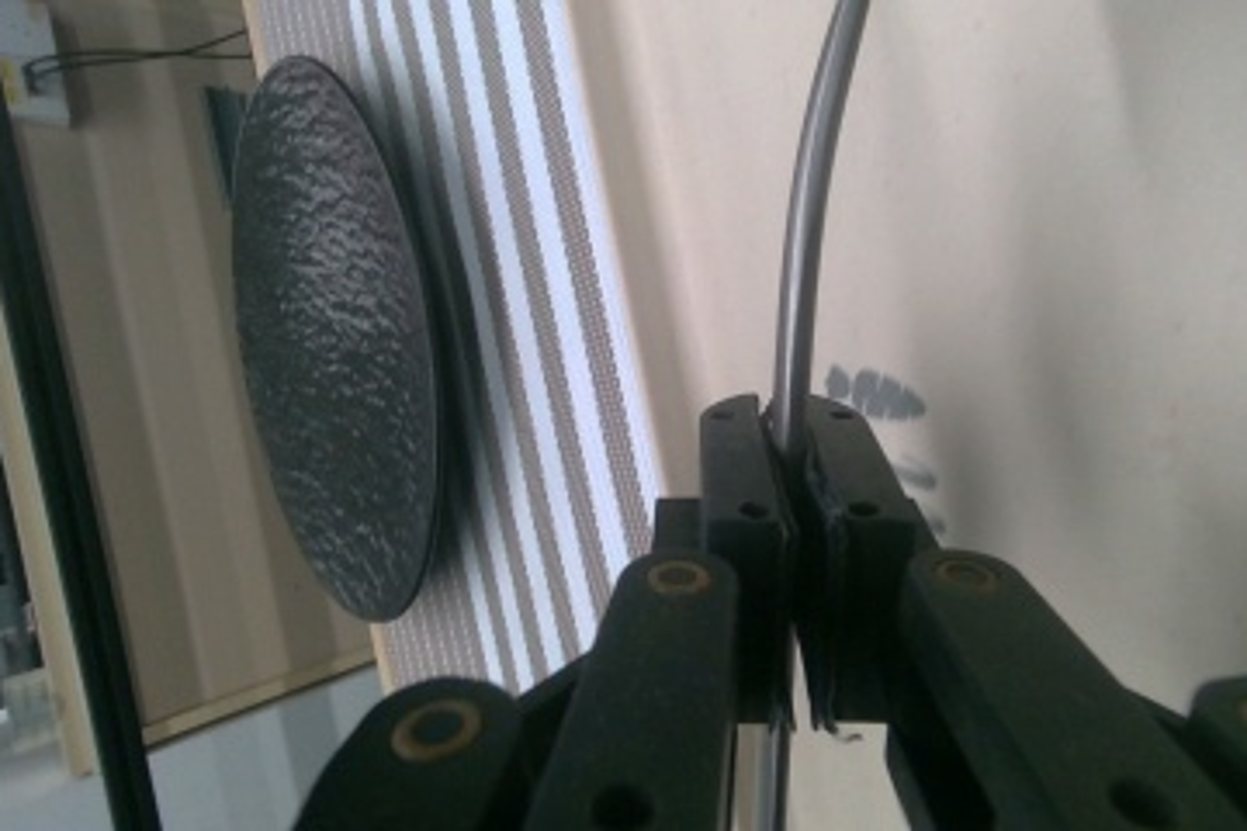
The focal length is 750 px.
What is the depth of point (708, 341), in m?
0.159
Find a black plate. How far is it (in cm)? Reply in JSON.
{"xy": [337, 337], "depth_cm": 30.3}
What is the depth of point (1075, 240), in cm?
10.4
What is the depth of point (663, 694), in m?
0.057
